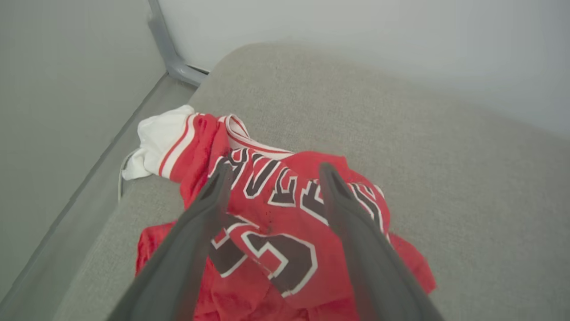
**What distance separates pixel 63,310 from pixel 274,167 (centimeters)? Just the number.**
23.9

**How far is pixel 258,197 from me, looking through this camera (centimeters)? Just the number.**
16.4

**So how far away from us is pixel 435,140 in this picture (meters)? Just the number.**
0.303

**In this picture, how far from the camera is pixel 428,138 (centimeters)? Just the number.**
30.3

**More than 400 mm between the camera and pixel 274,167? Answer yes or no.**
No.

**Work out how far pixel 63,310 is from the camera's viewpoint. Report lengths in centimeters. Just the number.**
18.7

